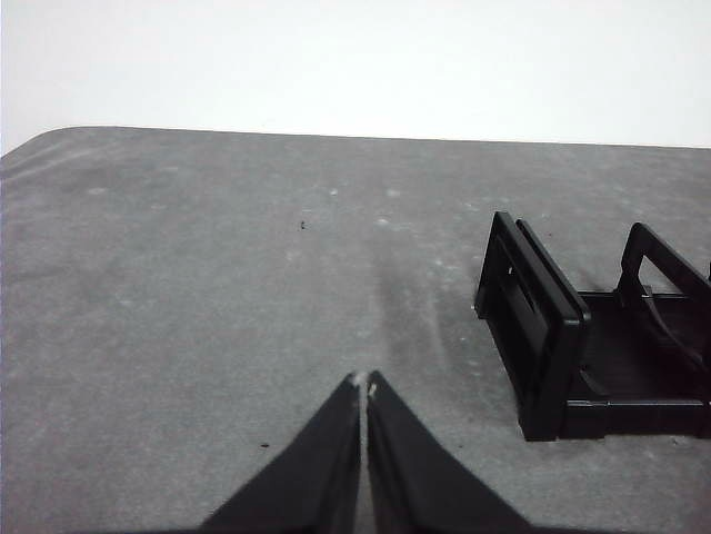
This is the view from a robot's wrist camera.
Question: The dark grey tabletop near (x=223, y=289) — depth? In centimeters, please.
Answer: around 37.2cm

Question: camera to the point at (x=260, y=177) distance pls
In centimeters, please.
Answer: around 56.6cm

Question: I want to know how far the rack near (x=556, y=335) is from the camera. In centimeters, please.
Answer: around 23.4cm

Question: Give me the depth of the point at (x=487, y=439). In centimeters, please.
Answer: around 26.5cm

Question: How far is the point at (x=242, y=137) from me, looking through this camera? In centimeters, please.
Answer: around 68.8cm

